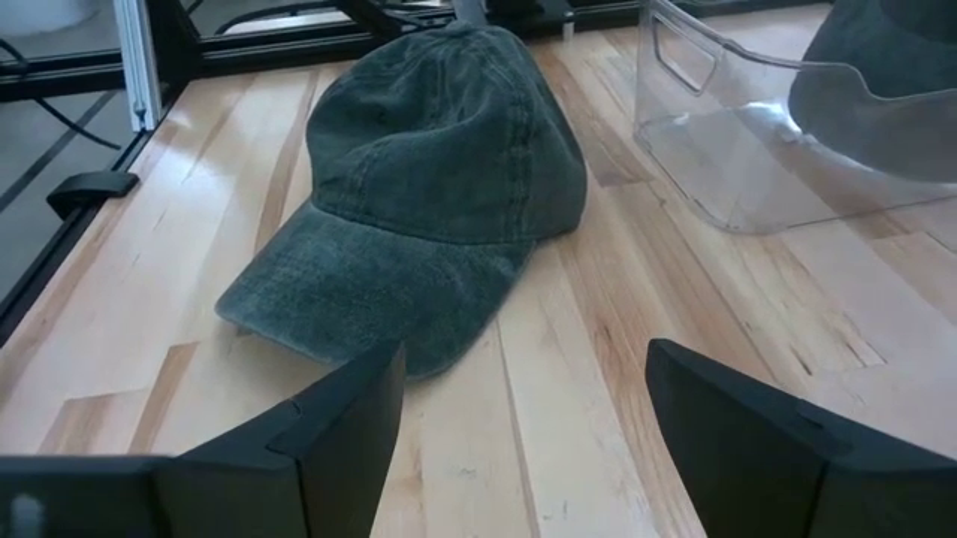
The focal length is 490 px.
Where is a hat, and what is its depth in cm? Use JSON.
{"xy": [443, 147], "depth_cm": 25.0}
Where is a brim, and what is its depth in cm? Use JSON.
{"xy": [347, 286], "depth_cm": 23.0}
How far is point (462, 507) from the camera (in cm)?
19.3
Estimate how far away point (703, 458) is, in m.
0.084
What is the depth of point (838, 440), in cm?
6.2
